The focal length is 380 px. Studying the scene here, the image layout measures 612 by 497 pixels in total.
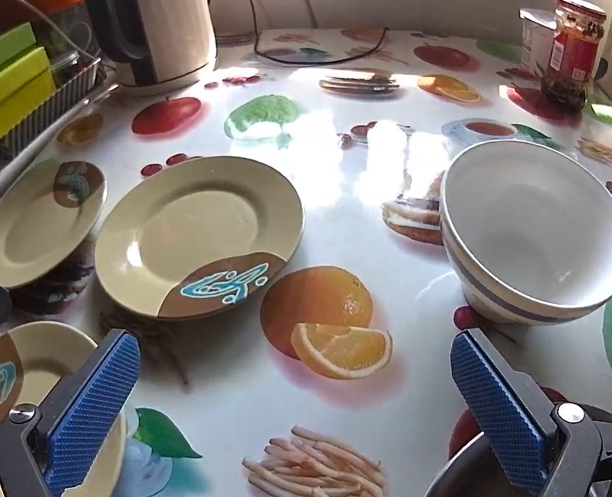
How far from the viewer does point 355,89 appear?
0.39 meters

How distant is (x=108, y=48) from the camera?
320 millimetres

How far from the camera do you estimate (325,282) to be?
0.23 metres

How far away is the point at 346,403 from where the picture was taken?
0.591ft

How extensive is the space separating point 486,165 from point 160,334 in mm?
214

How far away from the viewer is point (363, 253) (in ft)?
0.79

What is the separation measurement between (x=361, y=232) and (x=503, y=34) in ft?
1.75

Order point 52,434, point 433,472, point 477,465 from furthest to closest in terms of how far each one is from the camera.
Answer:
1. point 433,472
2. point 477,465
3. point 52,434

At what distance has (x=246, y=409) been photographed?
18.1 centimetres

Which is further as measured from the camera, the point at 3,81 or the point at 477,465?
the point at 3,81

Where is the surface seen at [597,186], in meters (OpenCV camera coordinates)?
(0.168, -0.032, 0.166)

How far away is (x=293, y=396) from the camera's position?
184 millimetres

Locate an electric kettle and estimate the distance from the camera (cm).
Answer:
[158, 3], 34.2 cm

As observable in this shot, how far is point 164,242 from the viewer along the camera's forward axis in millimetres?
248

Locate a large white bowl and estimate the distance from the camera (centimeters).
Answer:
[532,230], 19.3 centimeters

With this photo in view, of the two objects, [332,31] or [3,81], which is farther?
[332,31]

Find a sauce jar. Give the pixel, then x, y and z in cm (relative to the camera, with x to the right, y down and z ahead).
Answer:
(571, 51), at (30.4, -21.4, 30.2)

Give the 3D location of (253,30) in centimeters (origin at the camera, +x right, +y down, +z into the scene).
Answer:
(-9.0, -37.9, 57.4)

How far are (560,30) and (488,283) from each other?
369 mm

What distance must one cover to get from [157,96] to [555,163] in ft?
1.43
